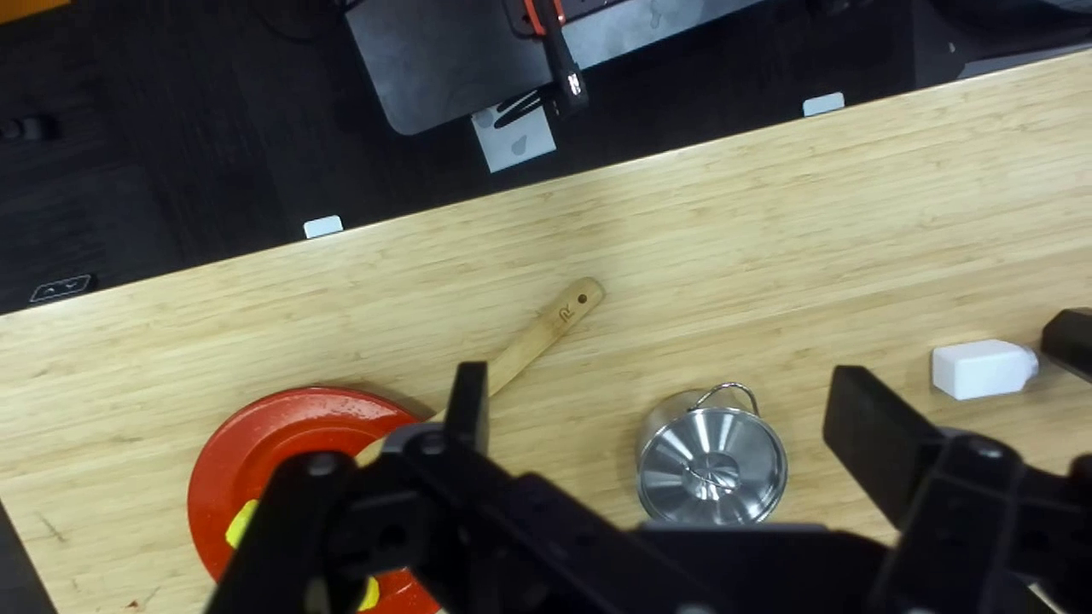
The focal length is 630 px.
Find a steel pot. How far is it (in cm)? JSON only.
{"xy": [711, 450], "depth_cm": 49.7}
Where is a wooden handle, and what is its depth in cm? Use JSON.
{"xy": [577, 299], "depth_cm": 51.4}
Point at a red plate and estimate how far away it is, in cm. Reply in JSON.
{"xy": [304, 419], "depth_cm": 53.7}
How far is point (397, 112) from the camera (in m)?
0.576
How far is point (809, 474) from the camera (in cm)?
57.0
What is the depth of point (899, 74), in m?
1.273
